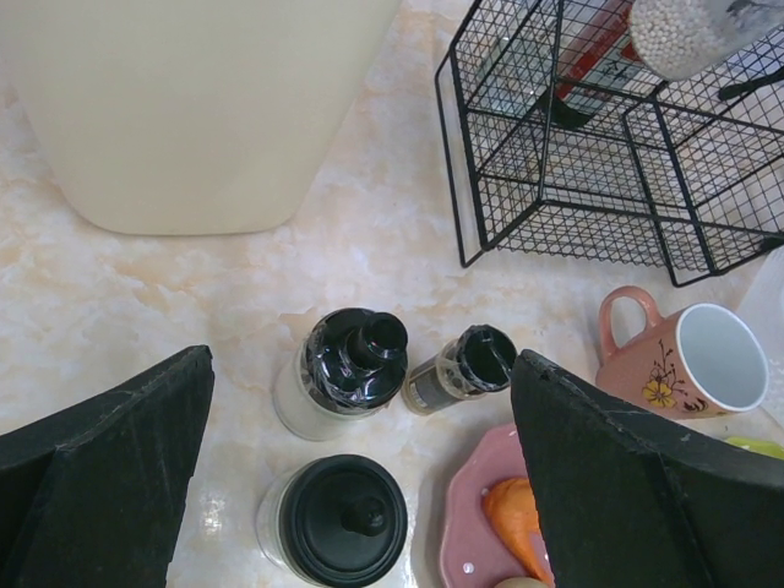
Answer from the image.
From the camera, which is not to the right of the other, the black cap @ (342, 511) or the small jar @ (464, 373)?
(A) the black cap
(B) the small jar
A
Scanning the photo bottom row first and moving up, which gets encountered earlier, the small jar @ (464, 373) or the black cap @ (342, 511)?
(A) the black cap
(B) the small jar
A
